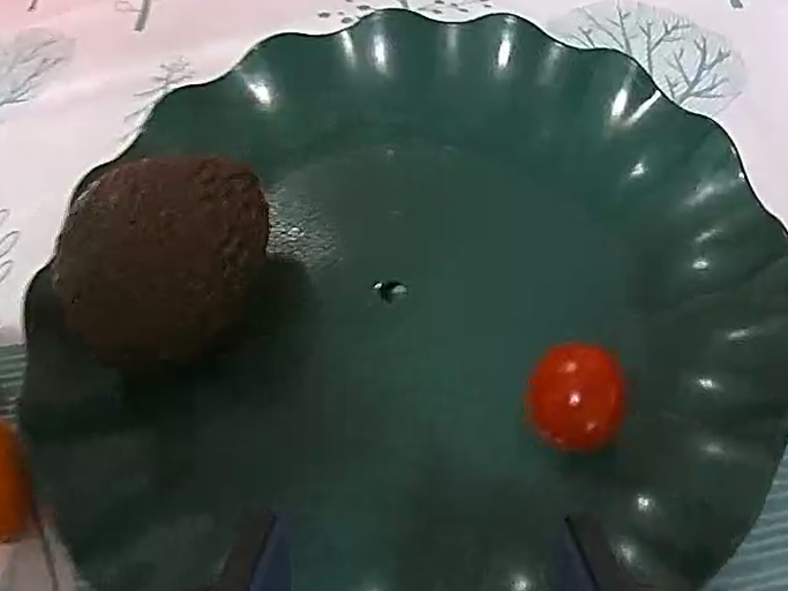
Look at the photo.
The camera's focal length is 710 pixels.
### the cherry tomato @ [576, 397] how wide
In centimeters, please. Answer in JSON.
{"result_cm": 2.7}

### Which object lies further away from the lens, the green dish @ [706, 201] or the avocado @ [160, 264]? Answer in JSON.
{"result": "green dish"}

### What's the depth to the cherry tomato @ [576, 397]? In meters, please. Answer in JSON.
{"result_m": 0.178}

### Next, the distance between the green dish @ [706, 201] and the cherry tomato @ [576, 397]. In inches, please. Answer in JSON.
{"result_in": 3.4}

